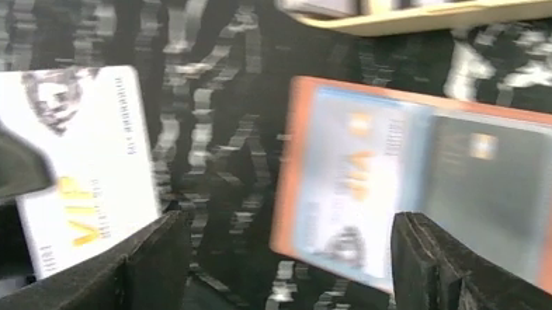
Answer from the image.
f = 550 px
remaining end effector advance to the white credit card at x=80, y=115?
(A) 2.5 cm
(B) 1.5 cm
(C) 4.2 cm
(C) 4.2 cm
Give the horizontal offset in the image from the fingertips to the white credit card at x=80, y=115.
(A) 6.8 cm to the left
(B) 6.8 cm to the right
(A) 6.8 cm to the left
